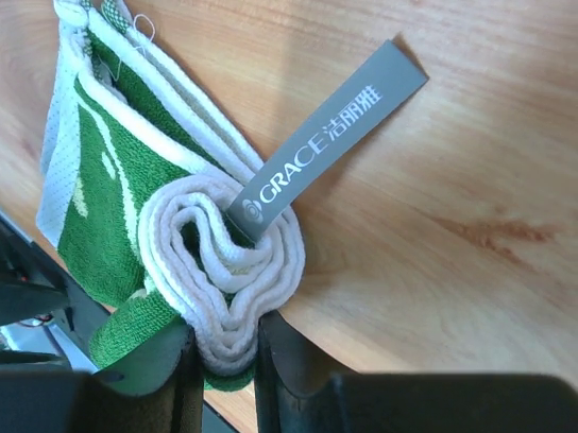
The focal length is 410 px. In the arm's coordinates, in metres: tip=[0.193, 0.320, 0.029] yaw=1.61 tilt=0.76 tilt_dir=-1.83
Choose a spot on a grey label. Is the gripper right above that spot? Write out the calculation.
Grey label: pixel (388, 76)
Going straight down, the gripper lands at: (261, 276)
Gap right in the picture ≈ 0.035 m
Gap up in the picture ≈ 0.083 m
Picture right, in the arm's axes = (cos(yaw), sin(yaw)) = (cos(1.61), sin(1.61)) = (-0.039, 0.999)
Picture up, in the arm's axes = (-sin(yaw), cos(yaw)) = (-0.999, -0.039)
Move = gap right · picture right + gap up · picture up = 0.035 · (-0.039, 0.999) + 0.083 · (-0.999, -0.039) = (-0.084, 0.032) m
New position = tip + move = (0.193, 0.320) + (-0.084, 0.032) = (0.109, 0.352) m
Length of the move = √((-0.084)² + 0.032²) = 0.090 m
Lined up (within 0.02 m)? 0.090 ≥ 0.02, so no
